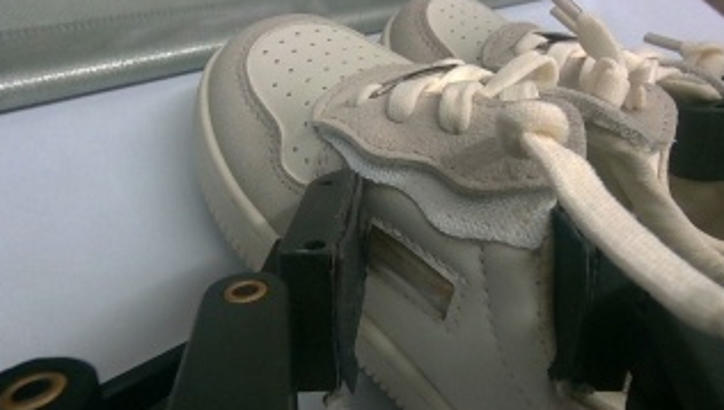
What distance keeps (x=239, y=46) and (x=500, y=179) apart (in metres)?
0.08

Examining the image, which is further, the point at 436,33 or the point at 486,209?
the point at 436,33

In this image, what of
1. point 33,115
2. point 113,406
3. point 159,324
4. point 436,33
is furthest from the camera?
point 436,33

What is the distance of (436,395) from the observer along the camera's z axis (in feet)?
0.32

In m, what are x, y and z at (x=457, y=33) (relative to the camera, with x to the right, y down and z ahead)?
(0.034, -0.061, 0.172)

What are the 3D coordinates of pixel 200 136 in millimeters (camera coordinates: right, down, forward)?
(-39, -17, 122)

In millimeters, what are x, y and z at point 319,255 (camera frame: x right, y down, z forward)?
(-6, 7, 73)

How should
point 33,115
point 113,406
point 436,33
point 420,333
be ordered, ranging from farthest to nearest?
point 436,33 → point 33,115 → point 420,333 → point 113,406

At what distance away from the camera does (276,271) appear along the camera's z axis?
77mm

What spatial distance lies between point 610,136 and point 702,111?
0.04m

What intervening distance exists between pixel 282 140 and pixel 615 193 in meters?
0.08

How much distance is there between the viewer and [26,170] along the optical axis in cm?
13.8

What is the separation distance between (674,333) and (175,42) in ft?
0.55

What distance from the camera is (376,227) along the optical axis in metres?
0.10

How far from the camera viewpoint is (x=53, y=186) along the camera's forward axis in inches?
5.40

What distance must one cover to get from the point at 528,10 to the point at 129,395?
0.27 metres

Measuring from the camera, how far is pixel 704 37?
33.0 cm

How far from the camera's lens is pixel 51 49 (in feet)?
0.52

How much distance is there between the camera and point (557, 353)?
7.7 cm

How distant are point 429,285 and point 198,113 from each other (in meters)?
0.07

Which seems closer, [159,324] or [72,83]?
[159,324]

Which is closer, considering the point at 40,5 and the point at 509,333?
the point at 509,333

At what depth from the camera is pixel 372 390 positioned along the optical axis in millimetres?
123
